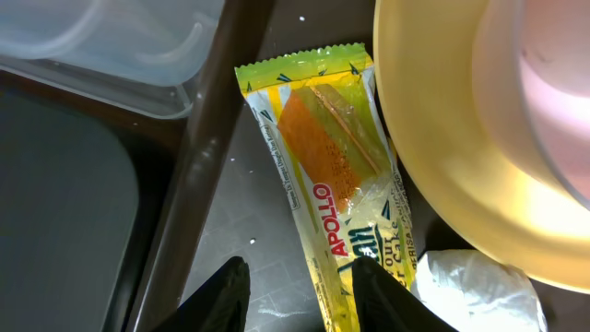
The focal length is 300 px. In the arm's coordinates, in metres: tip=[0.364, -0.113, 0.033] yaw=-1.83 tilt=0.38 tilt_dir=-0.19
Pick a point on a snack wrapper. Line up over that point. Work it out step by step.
Snack wrapper: pixel (308, 88)
Where the gripper would land: (297, 240)
Offset right in the picture ~ 0.004 m
Offset up in the picture ~ 0.062 m
Picture right, in the arm's axes = (cos(yaw), sin(yaw)) = (cos(-1.83), sin(-1.83)) = (-0.256, -0.967)
Picture up, in the arm's axes = (-sin(yaw), cos(yaw)) = (0.967, -0.256)
Move = offset right * picture right + offset up * picture up = 0.004 * (-0.256, -0.967) + 0.062 * (0.967, -0.256) = (0.059, -0.020) m
Target = tip + move = (0.364, -0.113) + (0.059, -0.020) = (0.423, -0.133) m
Distance to move = sqrt(0.059**2 + (-0.020)**2) = 0.062 m
Lined up before the move (within 0.02 m)? 0.062 >= 0.02, so no
